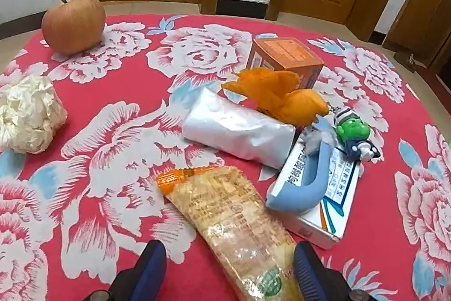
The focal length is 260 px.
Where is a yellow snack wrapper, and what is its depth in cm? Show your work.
Pixel: (231, 237)
Edges: (213, 254), (273, 217)
Size in the image = √((273 − 213)² + (254 − 217)²) = 70 px
Actual size ≈ 3.7 cm
Depth = focal length × actual size ÷ size in the image = 260 × 3.7 ÷ 70 = 13.7 cm
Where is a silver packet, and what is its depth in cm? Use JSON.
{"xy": [240, 130], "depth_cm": 16.1}
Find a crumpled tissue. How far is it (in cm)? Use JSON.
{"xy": [26, 115], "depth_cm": 12.1}
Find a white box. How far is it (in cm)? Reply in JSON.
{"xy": [322, 194], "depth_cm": 13.3}
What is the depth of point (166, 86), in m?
0.21
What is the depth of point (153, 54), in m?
0.24
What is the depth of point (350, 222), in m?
0.17
